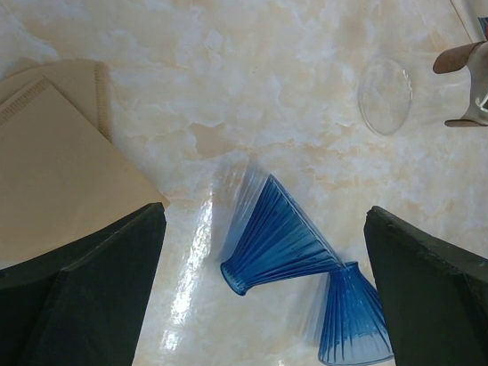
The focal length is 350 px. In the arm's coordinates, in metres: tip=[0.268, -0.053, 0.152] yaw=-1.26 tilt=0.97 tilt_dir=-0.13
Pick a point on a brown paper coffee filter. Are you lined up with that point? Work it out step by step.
Brown paper coffee filter: pixel (51, 183)
Going straight down, the gripper lands at: (168, 192)
Offset right in the picture ≈ -0.079 m
Offset up in the picture ≈ 0.009 m
Picture right, in the arm's axes = (cos(yaw), sin(yaw)) = (cos(-1.26), sin(-1.26)) = (0.306, -0.952)
Picture up, in the arm's axes = (-sin(yaw), cos(yaw)) = (0.952, 0.306)
Move = offset right × picture right + offset up × picture up = -0.079 × (0.306, -0.952) + 0.009 × (0.952, 0.306) = (-0.016, 0.078) m
Goal = tip + move = (0.268, -0.053) + (-0.016, 0.078) = (0.252, 0.025) m
Length of the move = √((-0.016)² + 0.078²) = 0.080 m
Lined up (within 0.02 m)? 0.080 ≥ 0.02, so no
